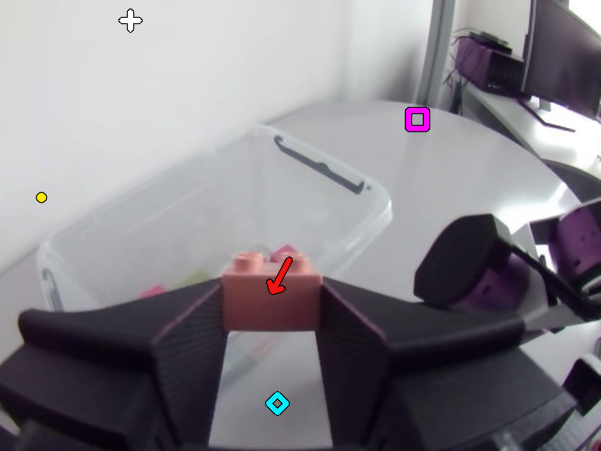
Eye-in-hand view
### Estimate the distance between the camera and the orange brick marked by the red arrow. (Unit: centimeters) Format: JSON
{"value_cm": 9.0}

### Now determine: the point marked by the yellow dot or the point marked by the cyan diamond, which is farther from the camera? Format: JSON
{"value": "point marked by the yellow dot"}

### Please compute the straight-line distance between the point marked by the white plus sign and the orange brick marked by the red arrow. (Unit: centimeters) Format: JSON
{"value_cm": 48.8}

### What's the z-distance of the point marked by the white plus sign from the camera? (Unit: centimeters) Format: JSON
{"value_cm": 31.8}

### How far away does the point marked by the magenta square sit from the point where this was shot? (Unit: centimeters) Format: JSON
{"value_cm": 73.0}

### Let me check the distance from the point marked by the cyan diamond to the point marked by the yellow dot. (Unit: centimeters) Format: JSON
{"value_cm": 49.9}

